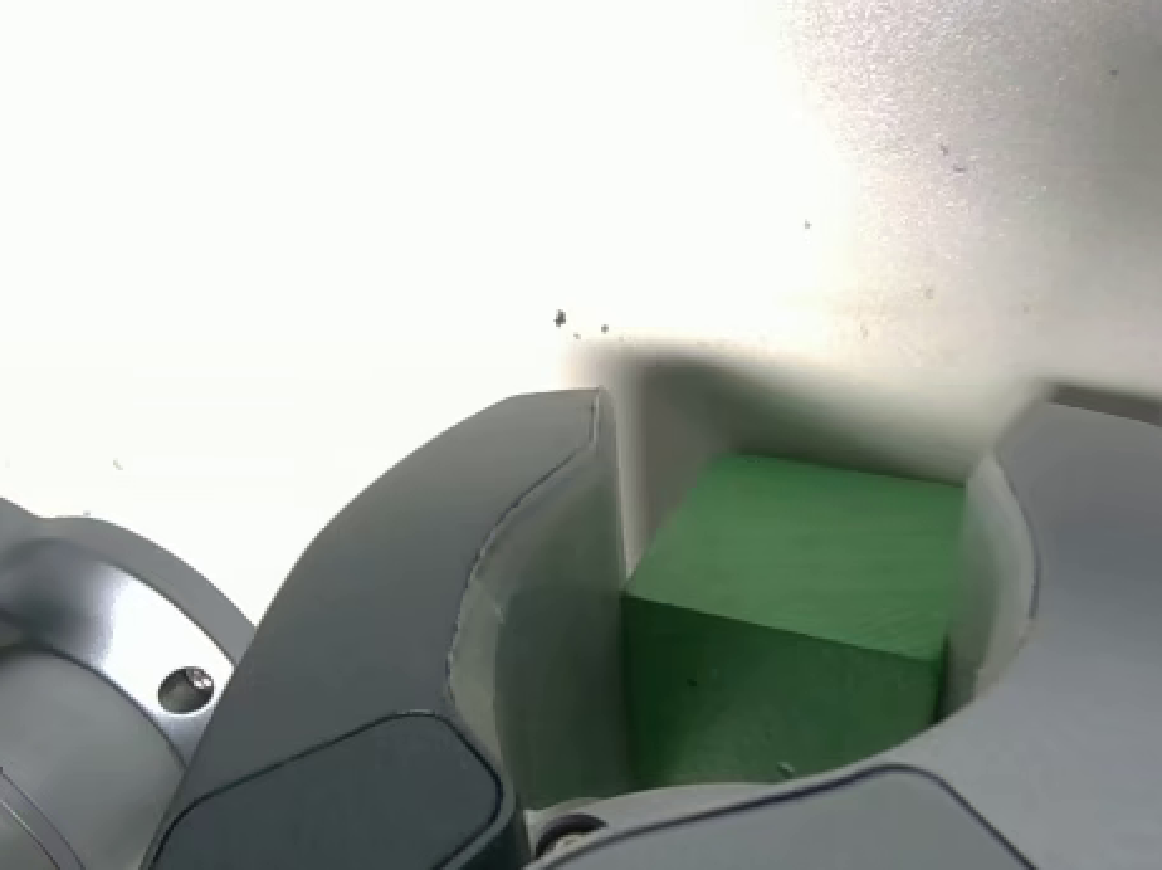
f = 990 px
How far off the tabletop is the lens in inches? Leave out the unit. 5.2
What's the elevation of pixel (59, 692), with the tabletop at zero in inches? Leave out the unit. 1.3
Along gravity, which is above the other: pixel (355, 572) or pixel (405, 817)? pixel (405, 817)
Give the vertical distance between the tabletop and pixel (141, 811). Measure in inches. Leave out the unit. 1.5
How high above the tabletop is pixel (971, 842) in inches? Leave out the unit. 3.5
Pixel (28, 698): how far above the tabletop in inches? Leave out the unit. 1.5
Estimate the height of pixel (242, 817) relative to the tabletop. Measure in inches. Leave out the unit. 4.0
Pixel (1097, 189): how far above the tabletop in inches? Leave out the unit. 0.0
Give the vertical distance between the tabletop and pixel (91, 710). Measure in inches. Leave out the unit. 1.3
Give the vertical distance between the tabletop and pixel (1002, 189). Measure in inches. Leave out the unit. 0.0
